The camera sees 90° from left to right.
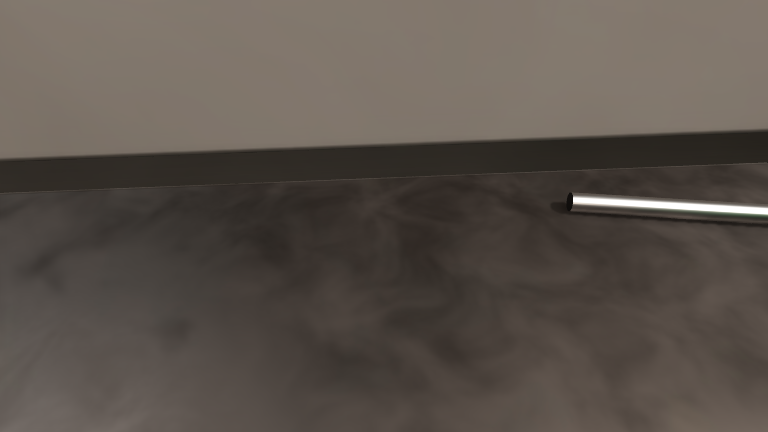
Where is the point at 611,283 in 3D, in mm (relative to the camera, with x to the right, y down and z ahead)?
(152, 45, 258)

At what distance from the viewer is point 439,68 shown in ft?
1.13

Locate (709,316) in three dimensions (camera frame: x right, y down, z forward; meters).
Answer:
(0.199, 0.062, 0.236)

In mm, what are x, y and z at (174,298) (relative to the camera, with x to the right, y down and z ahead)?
(-139, 55, 257)

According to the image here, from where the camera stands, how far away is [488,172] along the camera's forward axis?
2.204 ft

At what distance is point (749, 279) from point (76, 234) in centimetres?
49.3

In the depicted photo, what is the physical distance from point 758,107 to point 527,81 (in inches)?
9.42

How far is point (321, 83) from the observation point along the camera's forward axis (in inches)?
13.77

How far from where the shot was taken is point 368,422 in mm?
194

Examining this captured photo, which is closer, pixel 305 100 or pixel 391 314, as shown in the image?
pixel 391 314

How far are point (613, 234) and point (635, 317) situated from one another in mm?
77

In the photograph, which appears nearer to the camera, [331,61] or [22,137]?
[331,61]

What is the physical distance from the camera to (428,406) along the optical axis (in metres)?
0.20

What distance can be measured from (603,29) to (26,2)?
1.531 feet

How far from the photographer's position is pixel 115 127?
1.213 ft

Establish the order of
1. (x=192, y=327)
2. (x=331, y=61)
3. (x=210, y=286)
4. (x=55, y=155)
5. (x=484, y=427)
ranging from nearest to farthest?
(x=484, y=427) → (x=192, y=327) → (x=210, y=286) → (x=331, y=61) → (x=55, y=155)

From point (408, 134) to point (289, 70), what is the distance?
126mm

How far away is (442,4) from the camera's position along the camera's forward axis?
1.024 feet

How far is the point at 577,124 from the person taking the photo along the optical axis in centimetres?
38.5

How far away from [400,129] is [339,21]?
0.11 meters

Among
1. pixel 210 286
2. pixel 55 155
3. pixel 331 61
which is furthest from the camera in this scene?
pixel 55 155

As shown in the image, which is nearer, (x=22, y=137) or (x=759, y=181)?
(x=759, y=181)

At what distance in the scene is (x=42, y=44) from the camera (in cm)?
32.0
